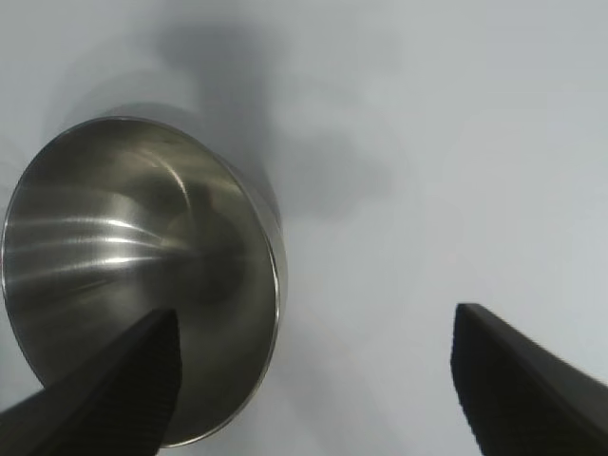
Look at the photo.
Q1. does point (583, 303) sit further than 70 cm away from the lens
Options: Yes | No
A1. No

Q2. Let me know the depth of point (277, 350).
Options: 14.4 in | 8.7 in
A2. 14.4 in

